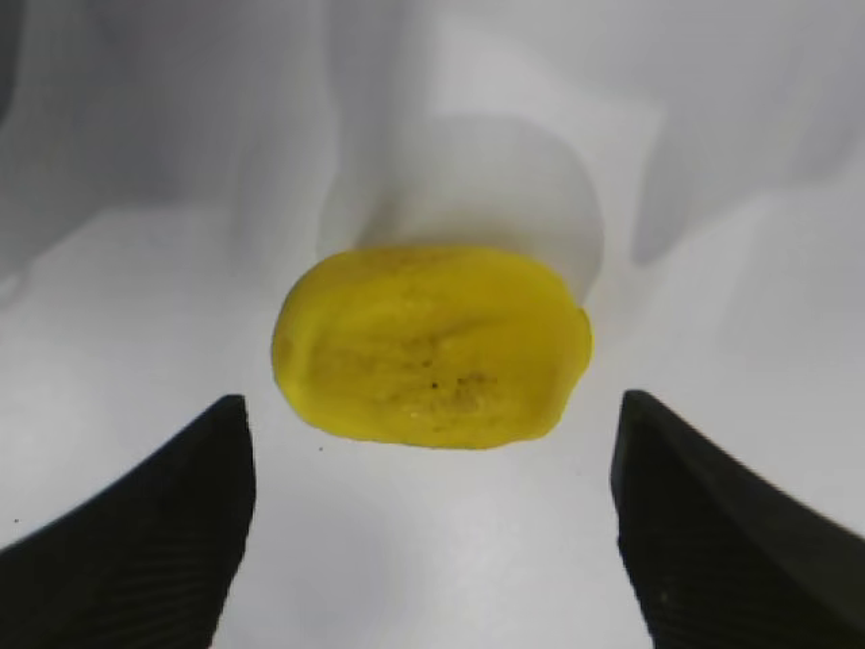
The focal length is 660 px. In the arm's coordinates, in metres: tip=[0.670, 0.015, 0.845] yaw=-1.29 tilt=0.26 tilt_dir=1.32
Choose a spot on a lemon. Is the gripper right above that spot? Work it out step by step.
Lemon: pixel (433, 344)
Where the gripper would land: (436, 422)
Error right in the picture ≈ -0.001 m
Error up in the picture ≈ 0.015 m
Picture right, in the arm's axes = (cos(yaw), sin(yaw)) = (cos(-1.29), sin(-1.29)) = (0.277, -0.961)
Picture up, in the arm's axes = (-sin(yaw), cos(yaw)) = (0.961, 0.277)
Move = error right * picture right + error up * picture up = -0.001 * (0.277, -0.961) + 0.015 * (0.961, 0.277) = (0.014, 0.005) m
Goal = tip + move = (0.670, 0.015) + (0.014, 0.005) = (0.684, 0.020) m
Length of the move = sqrt(0.014^2 + 0.005^2) = 0.015 m
Lined up (within 0.02 m)? 0.015 < 0.02, so yes
